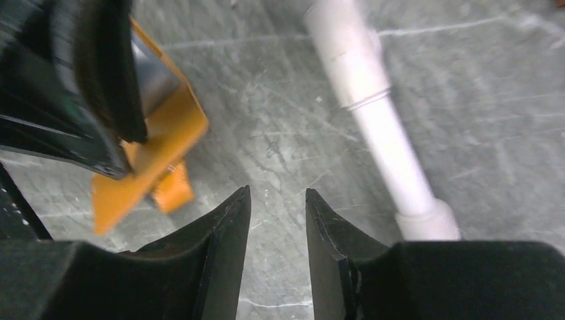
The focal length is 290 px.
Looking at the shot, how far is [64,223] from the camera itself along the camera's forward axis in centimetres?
23.9

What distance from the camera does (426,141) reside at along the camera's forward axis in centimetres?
24.4

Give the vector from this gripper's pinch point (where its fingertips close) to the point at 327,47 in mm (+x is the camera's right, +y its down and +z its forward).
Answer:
(30, -86, 25)

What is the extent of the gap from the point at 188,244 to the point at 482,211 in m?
0.27

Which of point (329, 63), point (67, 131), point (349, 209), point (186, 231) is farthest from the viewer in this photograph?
point (349, 209)

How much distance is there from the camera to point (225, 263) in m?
0.09

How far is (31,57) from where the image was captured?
0.364ft

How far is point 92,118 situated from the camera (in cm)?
13.3

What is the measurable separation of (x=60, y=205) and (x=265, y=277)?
0.18m

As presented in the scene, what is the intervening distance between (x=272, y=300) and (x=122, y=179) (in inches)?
6.56

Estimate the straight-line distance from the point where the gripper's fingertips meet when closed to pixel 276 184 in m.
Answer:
0.09

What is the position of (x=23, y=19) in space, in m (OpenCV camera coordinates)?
(-0.084, -0.044, 0.091)

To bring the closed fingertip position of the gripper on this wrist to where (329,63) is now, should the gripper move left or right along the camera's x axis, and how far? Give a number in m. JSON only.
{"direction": "right", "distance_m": 0.031}

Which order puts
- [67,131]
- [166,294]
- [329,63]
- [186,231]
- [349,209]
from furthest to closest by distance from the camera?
[349,209] → [329,63] → [67,131] → [186,231] → [166,294]

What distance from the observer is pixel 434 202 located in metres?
0.19

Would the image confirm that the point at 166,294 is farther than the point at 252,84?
No

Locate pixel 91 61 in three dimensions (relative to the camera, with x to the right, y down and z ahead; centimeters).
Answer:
(-8.2, -4.1, 12.0)

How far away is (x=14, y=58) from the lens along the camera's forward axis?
4.36 inches

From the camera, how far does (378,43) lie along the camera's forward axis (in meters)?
0.19

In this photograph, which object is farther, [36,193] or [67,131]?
[36,193]

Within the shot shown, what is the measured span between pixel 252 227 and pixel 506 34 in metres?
0.26

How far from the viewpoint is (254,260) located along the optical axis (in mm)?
252

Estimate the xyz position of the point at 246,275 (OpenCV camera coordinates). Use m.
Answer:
(-0.036, 0.103, 0.254)

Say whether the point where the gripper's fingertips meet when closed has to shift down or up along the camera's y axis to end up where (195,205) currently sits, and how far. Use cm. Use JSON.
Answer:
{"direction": "down", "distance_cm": 2.1}

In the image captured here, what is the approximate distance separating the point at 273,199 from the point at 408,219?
10.6 centimetres

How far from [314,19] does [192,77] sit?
0.350 feet

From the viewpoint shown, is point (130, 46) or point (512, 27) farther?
point (512, 27)
